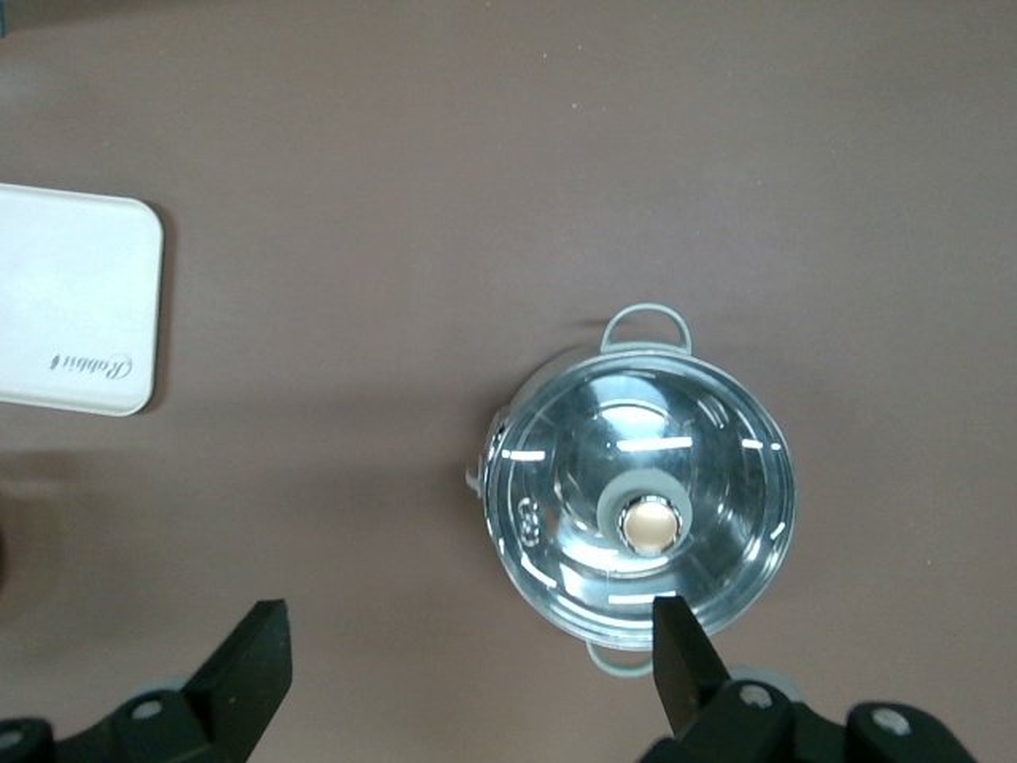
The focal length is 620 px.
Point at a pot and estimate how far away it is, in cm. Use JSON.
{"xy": [636, 511], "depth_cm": 43.2}
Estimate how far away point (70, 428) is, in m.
0.644
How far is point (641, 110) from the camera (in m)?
0.581
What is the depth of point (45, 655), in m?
0.671
